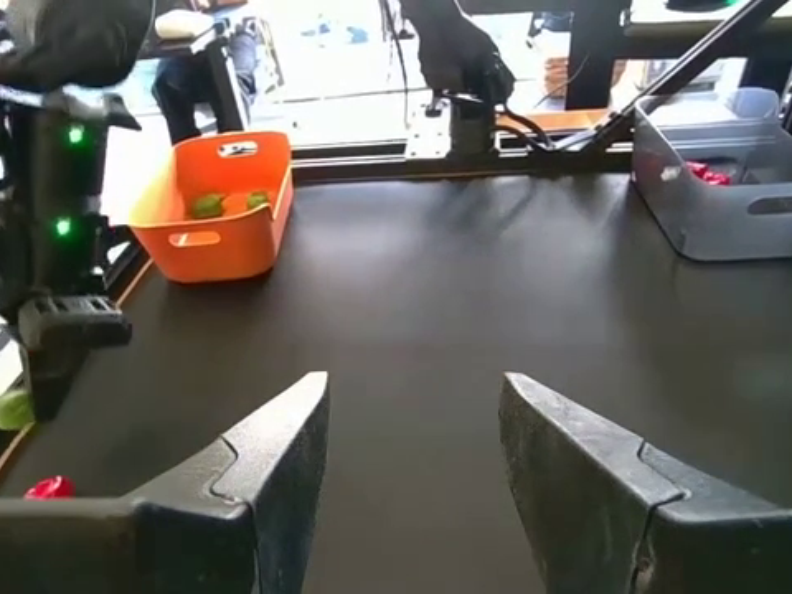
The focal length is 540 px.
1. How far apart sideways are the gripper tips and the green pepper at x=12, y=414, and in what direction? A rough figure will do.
Left by 27 centimeters.
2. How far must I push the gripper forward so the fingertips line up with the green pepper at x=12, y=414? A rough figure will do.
24 centimeters.
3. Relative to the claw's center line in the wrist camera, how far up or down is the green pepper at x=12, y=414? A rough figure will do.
Down by 15 centimeters.
